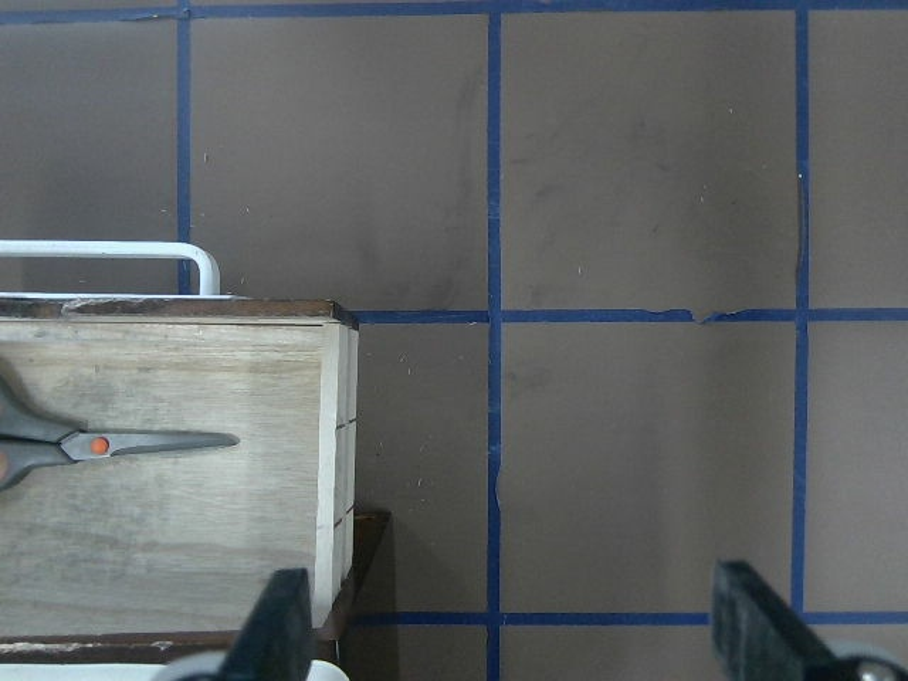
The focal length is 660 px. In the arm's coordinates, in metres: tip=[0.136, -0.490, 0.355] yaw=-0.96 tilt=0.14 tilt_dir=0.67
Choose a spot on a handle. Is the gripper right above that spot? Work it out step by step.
Handle: at (10, 247)
Spot straight below the gripper: (481, 434)
Offset right in the image: about -0.263 m
Offset up in the image: about 0.126 m
Image right, in the arm's axes = (cos(yaw), sin(yaw)) = (cos(-0.96), sin(-0.96)) = (0.574, -0.819)
Image up, in the arm's axes = (-sin(yaw), cos(yaw)) = (0.819, 0.574)
Move = offset right * image right + offset up * image up = -0.263 * (0.574, -0.819) + 0.126 * (0.819, 0.574) = (-0.048, 0.288) m
Target = tip + move = (0.136, -0.490) + (-0.048, 0.288) = (0.088, -0.202) m
Length of the move = sqrt((-0.048)^2 + 0.288^2) = 0.292 m
Lined up (within 0.02 m)? 0.292 >= 0.02, so no
